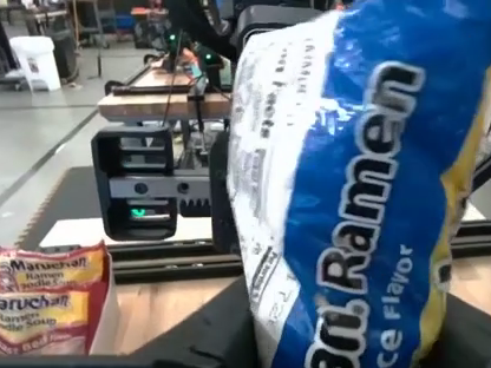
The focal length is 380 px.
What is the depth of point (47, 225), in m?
2.12
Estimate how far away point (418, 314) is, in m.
0.07
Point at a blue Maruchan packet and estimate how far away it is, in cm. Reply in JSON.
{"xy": [360, 86], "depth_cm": 6.2}
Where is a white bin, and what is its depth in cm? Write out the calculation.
Position in the image: (32, 47)
Endpoints: (20, 66), (55, 60)
Size in the image = √((55 − 20)² + (66 − 60)²) = 36 px
True size ≈ 42.3 cm
Distance = focal length × true size / size in the image = 380 × 42.3 / 36 = 446.5 cm
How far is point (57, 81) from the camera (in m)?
4.80
